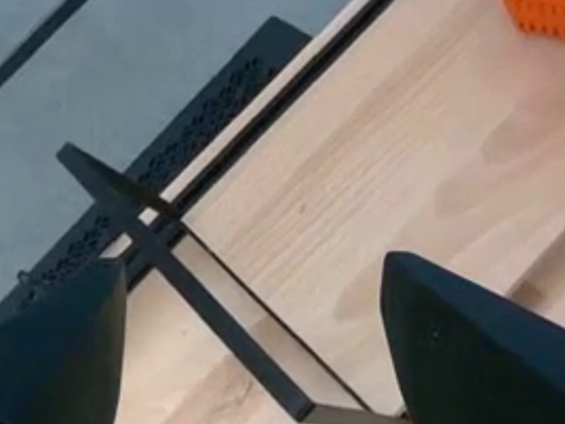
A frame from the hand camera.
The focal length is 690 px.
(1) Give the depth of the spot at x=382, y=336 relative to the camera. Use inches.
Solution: 16.8 in
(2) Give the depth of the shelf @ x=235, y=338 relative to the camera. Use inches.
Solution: 12.2 in
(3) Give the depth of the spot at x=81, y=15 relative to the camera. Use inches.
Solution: 76.9 in
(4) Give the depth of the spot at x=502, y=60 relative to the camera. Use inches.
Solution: 18.8 in
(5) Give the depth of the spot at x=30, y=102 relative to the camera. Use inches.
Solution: 73.9 in
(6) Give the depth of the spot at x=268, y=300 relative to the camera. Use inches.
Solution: 17.9 in
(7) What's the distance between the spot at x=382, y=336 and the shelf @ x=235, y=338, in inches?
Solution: 5.6 in
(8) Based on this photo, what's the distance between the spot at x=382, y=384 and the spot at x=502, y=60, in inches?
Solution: 9.0 in
